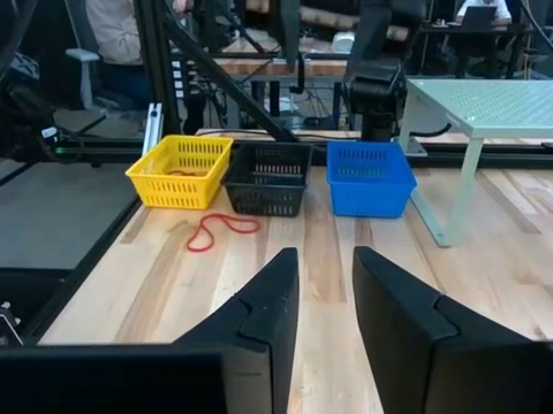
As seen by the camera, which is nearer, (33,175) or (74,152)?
(74,152)

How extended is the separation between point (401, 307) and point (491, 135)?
0.35 m

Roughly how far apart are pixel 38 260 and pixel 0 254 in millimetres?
210

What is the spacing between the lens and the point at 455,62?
340.6 centimetres

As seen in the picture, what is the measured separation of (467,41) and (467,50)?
2.81 inches

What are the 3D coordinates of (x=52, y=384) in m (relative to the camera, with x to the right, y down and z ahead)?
(-0.021, 0.016, 0.036)

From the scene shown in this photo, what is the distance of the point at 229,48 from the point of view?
1767 millimetres

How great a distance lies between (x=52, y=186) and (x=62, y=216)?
45.1cm

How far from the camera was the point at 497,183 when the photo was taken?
57.9 cm

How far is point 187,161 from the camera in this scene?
62.8cm

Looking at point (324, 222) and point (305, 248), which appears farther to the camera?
point (324, 222)

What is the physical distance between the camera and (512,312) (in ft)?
1.14

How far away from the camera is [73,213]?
2.18m

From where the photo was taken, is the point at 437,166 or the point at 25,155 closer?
the point at 437,166

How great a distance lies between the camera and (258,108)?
60.8 cm

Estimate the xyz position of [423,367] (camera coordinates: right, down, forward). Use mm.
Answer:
(25, 28, 63)

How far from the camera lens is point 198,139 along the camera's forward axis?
2.016 feet
